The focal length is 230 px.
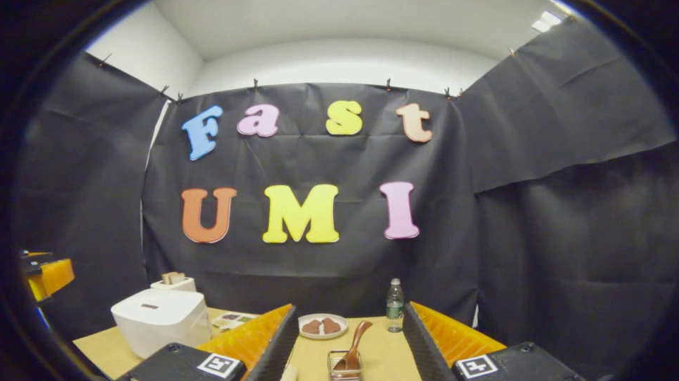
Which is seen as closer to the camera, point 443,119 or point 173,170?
point 173,170

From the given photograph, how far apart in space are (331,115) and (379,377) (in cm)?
128.2

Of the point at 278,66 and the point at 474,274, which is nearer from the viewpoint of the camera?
the point at 474,274

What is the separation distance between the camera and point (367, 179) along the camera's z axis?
107.4cm

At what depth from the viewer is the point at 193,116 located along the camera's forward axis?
41.68 inches

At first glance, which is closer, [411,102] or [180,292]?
[180,292]

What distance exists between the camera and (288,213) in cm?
102.5

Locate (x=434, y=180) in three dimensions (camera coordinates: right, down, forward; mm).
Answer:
(467, -66, 1052)

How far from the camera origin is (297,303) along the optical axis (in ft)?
2.943

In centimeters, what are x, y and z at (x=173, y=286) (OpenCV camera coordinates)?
(-67.9, 39.9, 63.8)

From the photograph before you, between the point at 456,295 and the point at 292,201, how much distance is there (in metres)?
0.964

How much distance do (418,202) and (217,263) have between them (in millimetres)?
1015

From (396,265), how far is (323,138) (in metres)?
0.794

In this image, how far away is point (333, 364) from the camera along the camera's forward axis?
357 mm

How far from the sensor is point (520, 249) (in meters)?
0.684

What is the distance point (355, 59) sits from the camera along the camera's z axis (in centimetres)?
141.4

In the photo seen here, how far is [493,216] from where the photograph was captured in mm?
881
